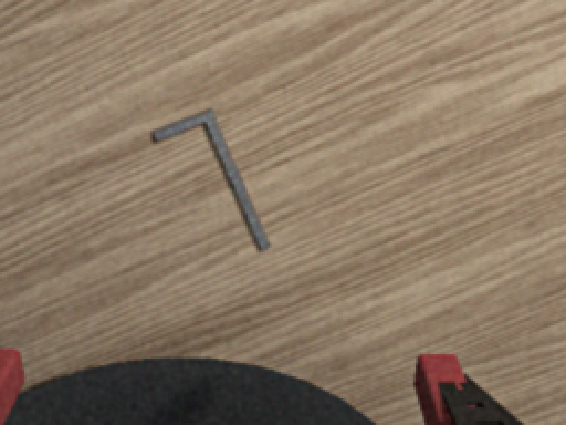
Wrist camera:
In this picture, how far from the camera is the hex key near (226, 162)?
23.5 centimetres.

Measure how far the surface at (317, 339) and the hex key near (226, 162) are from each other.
8.7 centimetres.

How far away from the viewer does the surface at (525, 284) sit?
26.9 centimetres.

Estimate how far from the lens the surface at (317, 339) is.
27.4 centimetres.

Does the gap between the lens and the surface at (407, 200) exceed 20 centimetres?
Yes.

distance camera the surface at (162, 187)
24.2 centimetres.

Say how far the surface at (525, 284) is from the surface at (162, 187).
14.9 centimetres.

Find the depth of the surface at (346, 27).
22.2 centimetres.

